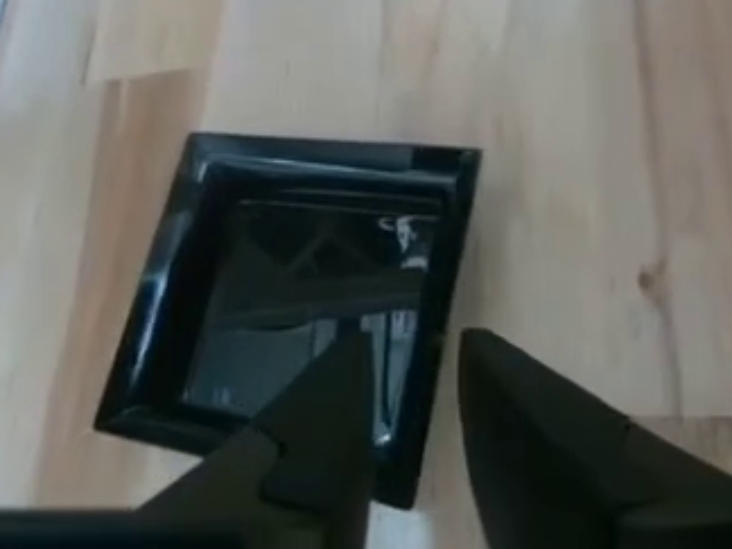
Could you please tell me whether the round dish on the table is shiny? It's shiny, but square, not round.
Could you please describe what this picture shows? A glossy black square dish rests on a light wooden surface, with the dark fingers of a gripper in the foreground.
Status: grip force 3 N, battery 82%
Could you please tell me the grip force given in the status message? 3 N
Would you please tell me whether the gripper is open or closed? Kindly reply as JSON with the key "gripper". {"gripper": "open"}
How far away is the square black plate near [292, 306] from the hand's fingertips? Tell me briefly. 36 mm.
